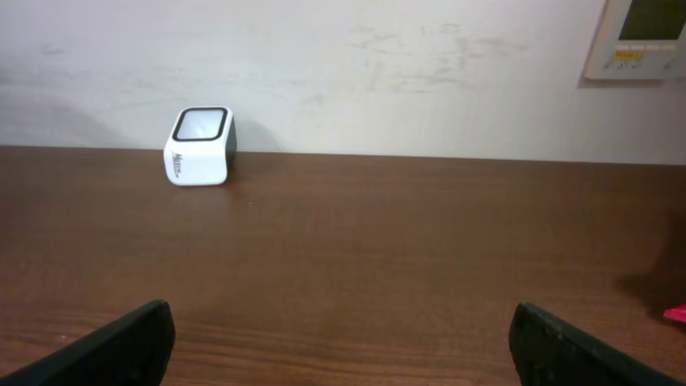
1. how far past the spot at [569, 365] is the spot at [680, 122], depth-wise
0.493 m
2. how far past the spot at [583, 125] is the spot at [88, 137], depth-wise
0.091 m
3. how far past the spot at [339, 195] is the spot at [547, 139], depth-wise
0.092 m
4. What's the distance to the spot at [159, 313] from the camera position?
0.088 m
